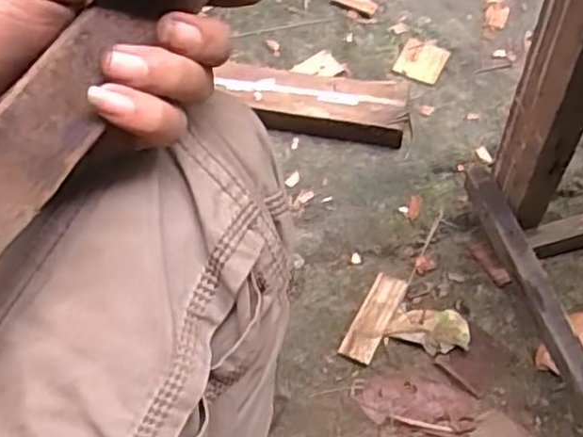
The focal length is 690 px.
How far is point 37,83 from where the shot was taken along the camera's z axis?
0.754ft

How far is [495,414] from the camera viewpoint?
0.651 meters

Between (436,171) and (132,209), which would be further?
(436,171)

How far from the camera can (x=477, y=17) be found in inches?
36.94

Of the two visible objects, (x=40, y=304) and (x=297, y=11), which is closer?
(x=40, y=304)

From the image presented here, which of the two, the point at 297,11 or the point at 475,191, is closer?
the point at 475,191

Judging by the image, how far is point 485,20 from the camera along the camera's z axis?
93.1 cm

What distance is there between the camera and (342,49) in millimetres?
918

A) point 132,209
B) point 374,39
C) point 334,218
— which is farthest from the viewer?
point 374,39

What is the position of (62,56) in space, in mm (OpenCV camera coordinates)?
(-76, -54, 234)

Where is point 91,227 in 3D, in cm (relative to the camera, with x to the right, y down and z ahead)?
(-7.6, 0.3, 26.6)

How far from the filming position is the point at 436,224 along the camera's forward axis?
777 millimetres

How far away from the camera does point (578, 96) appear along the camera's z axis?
1.782 feet

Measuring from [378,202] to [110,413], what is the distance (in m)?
0.568

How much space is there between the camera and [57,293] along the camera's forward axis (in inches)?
10.20

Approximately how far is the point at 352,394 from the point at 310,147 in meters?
0.305

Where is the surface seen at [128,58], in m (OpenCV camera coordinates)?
(-0.055, -0.054, 0.237)

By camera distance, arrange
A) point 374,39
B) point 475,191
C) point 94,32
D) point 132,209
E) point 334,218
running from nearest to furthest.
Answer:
point 94,32 < point 132,209 < point 475,191 < point 334,218 < point 374,39

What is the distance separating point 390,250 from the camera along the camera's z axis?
762mm

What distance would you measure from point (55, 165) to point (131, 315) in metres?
0.065

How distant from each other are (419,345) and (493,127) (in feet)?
0.992

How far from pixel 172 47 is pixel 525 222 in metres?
0.543
